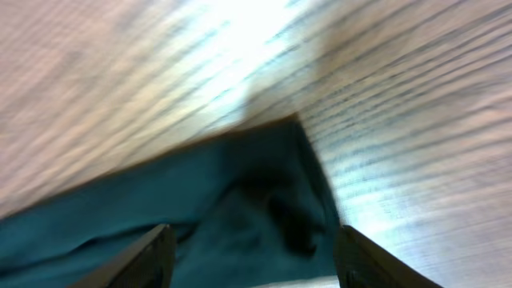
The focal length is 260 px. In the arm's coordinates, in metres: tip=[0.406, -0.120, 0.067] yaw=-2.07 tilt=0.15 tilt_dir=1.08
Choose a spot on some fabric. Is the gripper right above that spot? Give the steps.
Fabric: at (178, 191)
Spot straight below the gripper: (271, 154)
Error right in the image: about -0.062 m
Error up in the image: about -0.035 m
Image right, in the arm's axes = (cos(yaw), sin(yaw)) = (cos(-2.07), sin(-2.07)) = (-0.479, -0.878)
Image up, in the arm's axes = (-sin(yaw), cos(yaw)) = (0.878, -0.479)
Move = error right * image right + error up * image up = -0.062 * (-0.479, -0.878) + (-0.035) * (0.878, -0.479) = (-0.001, 0.071) m
Goal = tip + move = (0.406, -0.120) + (-0.001, 0.071) = (0.405, -0.049) m
Distance to move = sqrt((-0.001)^2 + 0.071^2) = 0.071 m
Lined up (within 0.02 m)? 0.071 >= 0.02, so no
